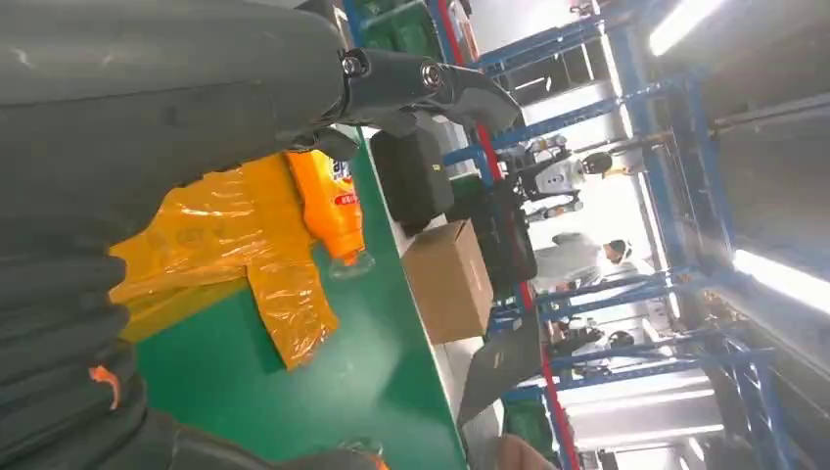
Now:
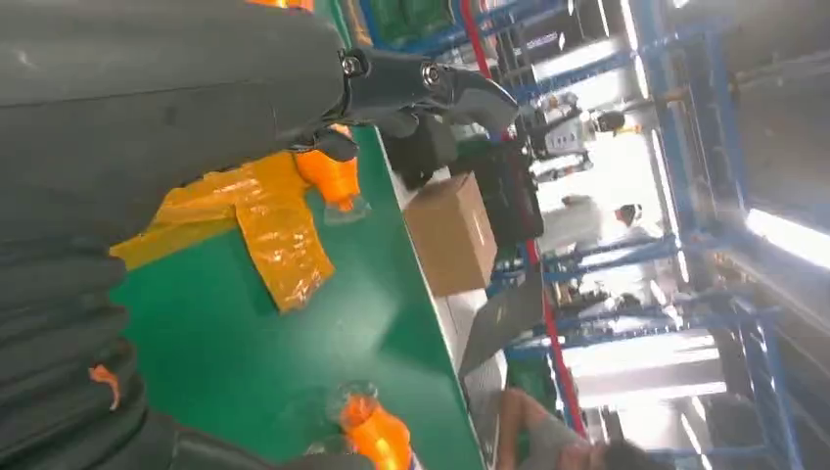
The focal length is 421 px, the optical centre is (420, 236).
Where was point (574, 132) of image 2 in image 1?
[563, 173]
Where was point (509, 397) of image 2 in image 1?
[507, 444]
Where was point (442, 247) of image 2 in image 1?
[441, 294]
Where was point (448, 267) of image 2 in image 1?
[446, 314]
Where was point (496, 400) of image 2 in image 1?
[494, 448]
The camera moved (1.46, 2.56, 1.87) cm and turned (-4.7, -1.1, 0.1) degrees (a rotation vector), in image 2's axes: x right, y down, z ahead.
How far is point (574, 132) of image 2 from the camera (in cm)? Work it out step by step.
In image 1: (563, 173)
Lens distortion: small
With the camera's turn undone = (563, 173) rotated by (4.7, 1.1, -0.1) degrees = (574, 136)
Shift in y = 136 − 132 = 4 px, too small to triangulate
Depth ≈ 244.9 cm
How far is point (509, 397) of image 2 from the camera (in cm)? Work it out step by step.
In image 1: (507, 444)
Lens distortion: small
With the camera's turn undone = (507, 444) rotated by (4.7, 1.1, -0.1) degrees = (513, 403)
Shift in y = 403 − 397 = 6 px, too small to triangulate
Depth ≈ 109.5 cm
